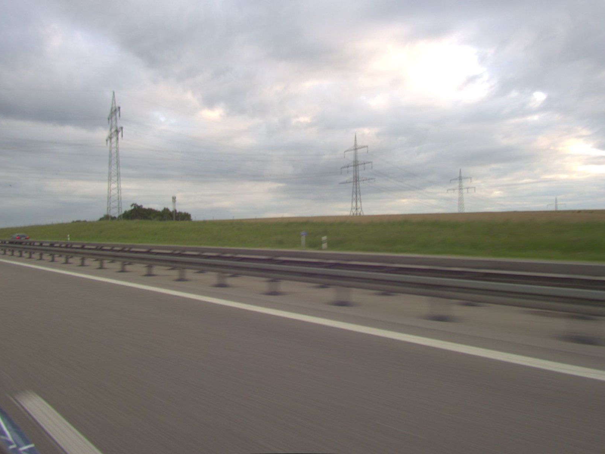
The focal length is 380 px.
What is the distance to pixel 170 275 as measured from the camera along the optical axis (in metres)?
13.1

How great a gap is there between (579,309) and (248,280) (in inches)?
354

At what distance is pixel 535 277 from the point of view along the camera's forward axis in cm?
777

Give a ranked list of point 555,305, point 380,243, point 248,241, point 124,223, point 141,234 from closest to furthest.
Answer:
point 555,305 → point 380,243 → point 248,241 → point 141,234 → point 124,223

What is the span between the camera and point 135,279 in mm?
11697

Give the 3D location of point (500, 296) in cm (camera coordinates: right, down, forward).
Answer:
(287, 98, 556)

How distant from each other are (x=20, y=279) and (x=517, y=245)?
23.8m

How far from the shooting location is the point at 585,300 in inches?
197

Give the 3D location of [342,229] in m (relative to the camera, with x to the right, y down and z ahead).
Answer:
(3.71, 0.26, 35.19)

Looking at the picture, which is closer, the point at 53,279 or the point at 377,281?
the point at 377,281

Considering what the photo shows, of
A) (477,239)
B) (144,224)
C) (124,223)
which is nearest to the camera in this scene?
(477,239)

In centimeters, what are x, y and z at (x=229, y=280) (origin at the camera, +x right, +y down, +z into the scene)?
(-238, 168, 1220)

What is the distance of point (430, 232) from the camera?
3001 centimetres

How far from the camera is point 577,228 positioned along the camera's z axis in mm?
24916

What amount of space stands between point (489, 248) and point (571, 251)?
3.96 m

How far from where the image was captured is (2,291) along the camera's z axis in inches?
367

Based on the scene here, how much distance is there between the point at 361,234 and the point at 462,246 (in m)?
10.9

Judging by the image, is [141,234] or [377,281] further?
[141,234]

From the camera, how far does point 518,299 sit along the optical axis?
543 centimetres

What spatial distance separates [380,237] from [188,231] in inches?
1226

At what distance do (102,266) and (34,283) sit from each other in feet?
22.7

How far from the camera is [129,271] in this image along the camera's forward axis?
49.2 ft
